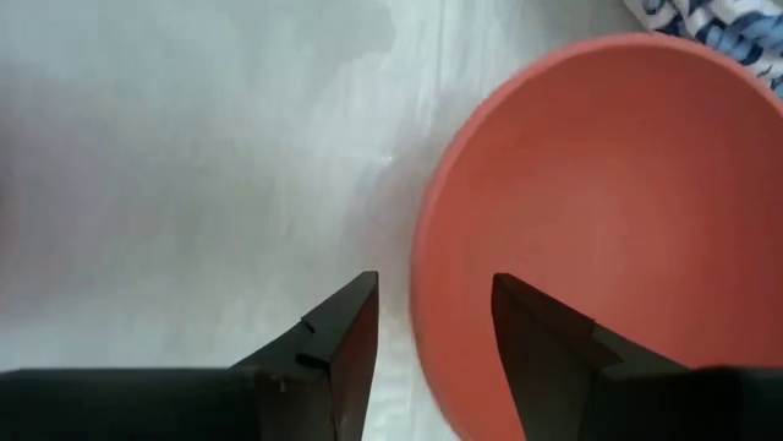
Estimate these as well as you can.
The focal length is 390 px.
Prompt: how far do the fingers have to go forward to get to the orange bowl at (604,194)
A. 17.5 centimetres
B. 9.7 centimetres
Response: B

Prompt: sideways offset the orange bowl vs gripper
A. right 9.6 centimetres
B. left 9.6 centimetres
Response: A

